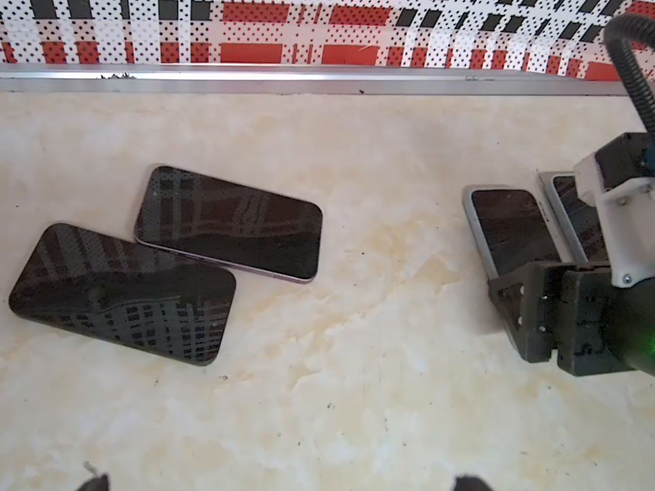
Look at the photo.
From this vantage point, how far off is the spot at (177, 253) (cm)?
=> 34.9
From this vantage point, how far off is the spot at (215, 286) (cm)?
=> 34.4
From this vantage point, how far off is the spot at (202, 11) (cm)?
=> 44.5
From this vantage point, how far off is the spot at (421, 140) (cm)?
=> 48.5
From this vantage point, how far off is the spot at (509, 453) (cm)?
=> 35.7
